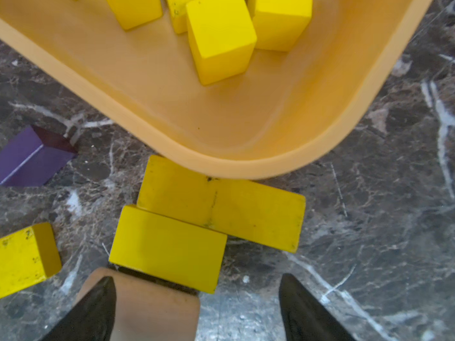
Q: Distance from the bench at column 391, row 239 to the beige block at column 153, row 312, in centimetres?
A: 14.1 centimetres
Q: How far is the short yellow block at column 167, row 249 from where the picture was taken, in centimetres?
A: 11.8 centimetres
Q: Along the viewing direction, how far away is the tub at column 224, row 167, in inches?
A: 2.8 inches
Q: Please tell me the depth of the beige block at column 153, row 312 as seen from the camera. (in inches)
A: 4.1 inches
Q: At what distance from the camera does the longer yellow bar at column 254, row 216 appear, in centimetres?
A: 11.8 centimetres
